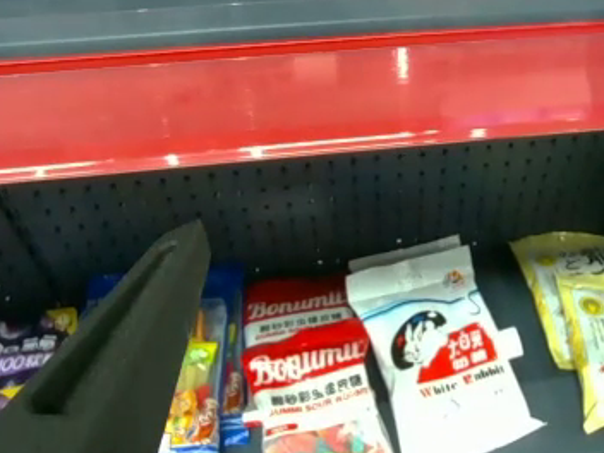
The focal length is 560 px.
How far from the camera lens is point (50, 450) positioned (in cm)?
7.9

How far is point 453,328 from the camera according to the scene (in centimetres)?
55.1

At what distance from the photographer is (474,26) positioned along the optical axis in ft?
0.630

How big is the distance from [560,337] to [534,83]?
1.487ft

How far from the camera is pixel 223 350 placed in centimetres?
58.7

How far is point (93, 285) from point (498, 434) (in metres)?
0.471

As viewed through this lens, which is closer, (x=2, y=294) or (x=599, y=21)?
(x=599, y=21)

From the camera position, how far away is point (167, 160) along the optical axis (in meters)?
0.207

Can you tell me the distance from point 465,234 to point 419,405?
0.254m

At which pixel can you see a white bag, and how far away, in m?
(438, 362), 0.531 m

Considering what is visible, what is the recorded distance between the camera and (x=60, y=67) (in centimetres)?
20.0

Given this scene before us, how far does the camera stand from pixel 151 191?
25.32 inches

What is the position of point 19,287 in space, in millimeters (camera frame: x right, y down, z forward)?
(-319, 72, 693)

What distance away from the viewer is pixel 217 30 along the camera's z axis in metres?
0.197

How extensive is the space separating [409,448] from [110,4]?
43.2 cm

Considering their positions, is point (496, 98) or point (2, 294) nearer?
point (496, 98)

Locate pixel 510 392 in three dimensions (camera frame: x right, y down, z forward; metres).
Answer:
(0.203, 0.161, 0.513)
